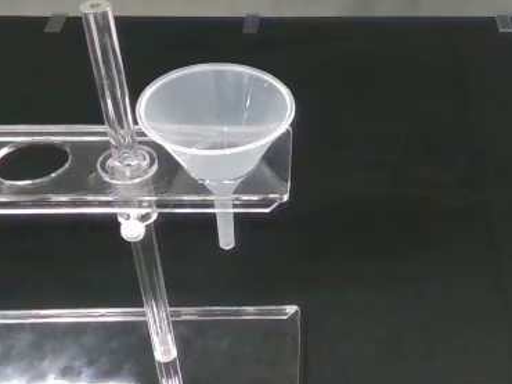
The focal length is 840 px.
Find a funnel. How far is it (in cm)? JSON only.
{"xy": [216, 114], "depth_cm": 51.4}
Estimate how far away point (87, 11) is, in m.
0.450
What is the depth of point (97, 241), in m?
0.731
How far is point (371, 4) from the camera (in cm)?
129.4
